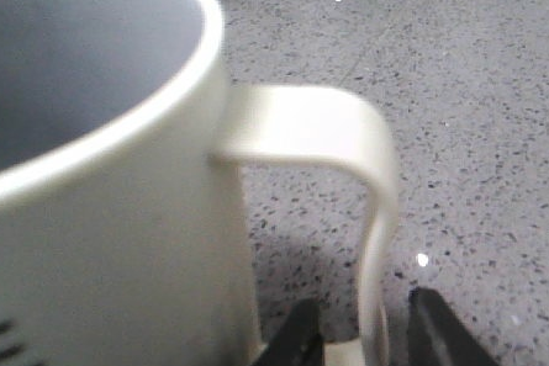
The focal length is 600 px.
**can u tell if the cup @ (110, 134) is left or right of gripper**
left

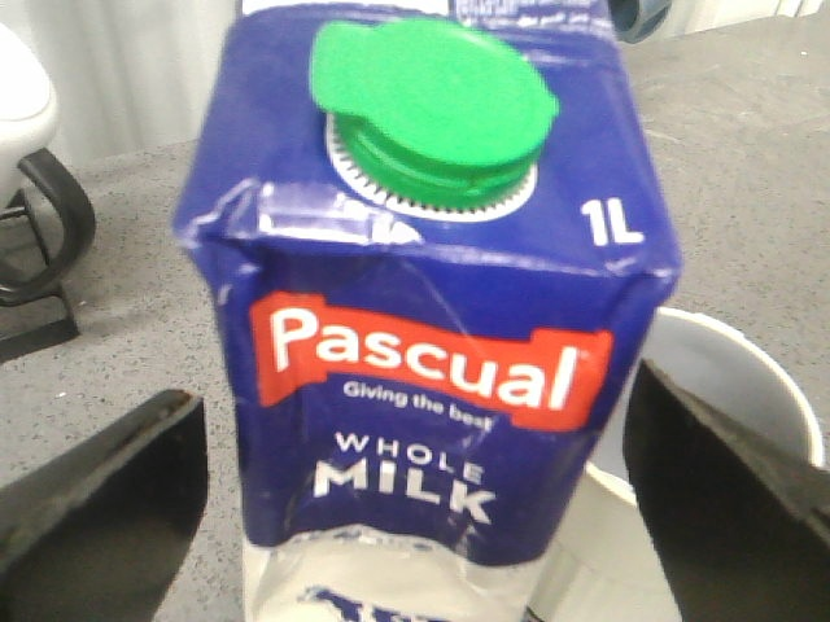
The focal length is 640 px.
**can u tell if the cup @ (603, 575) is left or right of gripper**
right

